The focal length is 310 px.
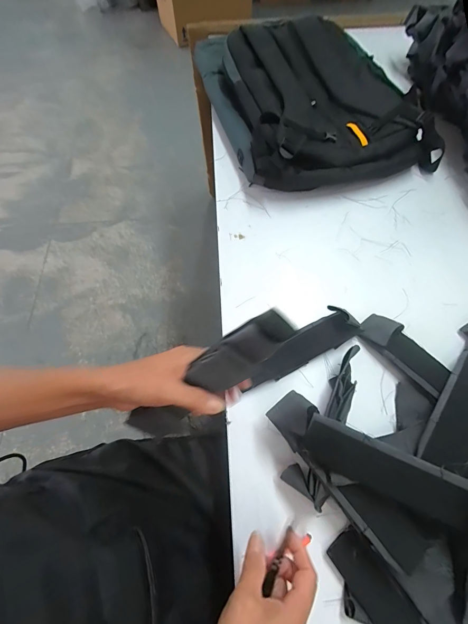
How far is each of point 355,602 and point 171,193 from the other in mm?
1793

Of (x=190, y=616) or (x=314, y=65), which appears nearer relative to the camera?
(x=190, y=616)

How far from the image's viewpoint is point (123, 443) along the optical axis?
1.500 ft

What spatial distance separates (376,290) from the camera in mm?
503

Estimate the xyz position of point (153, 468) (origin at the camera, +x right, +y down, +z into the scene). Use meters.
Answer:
(-0.115, 0.224, 0.448)

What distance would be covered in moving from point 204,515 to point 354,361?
0.981ft

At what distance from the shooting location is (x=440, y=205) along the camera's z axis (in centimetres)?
58.4

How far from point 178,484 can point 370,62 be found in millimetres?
913

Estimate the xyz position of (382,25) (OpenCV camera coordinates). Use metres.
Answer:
(0.418, -0.806, 0.880)

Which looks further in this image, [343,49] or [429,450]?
[343,49]

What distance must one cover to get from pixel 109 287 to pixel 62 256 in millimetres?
353

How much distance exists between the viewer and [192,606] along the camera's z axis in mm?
380

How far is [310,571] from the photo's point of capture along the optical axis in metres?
0.275

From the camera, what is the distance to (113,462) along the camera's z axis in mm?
432

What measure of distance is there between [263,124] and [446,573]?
0.679 meters

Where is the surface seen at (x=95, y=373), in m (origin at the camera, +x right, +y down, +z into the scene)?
(-0.124, 0.055, 0.281)

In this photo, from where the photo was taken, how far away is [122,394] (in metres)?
0.275

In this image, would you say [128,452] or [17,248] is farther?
[17,248]

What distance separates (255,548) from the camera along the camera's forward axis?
289 mm

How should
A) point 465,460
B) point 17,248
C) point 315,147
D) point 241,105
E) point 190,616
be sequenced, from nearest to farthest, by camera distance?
point 465,460 < point 190,616 < point 315,147 < point 241,105 < point 17,248

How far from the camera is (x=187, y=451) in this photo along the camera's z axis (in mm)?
497

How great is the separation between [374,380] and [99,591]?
381mm

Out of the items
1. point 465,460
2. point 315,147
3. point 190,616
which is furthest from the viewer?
point 315,147
